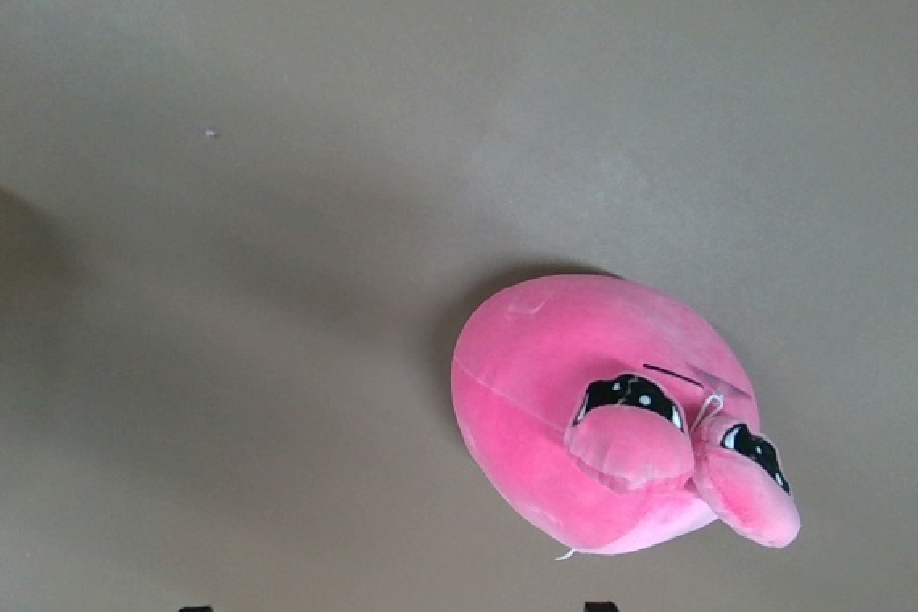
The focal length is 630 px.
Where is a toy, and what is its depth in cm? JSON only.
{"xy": [604, 406], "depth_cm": 26.3}
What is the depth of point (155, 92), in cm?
39.8
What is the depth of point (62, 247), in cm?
43.2
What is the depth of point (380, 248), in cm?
42.2
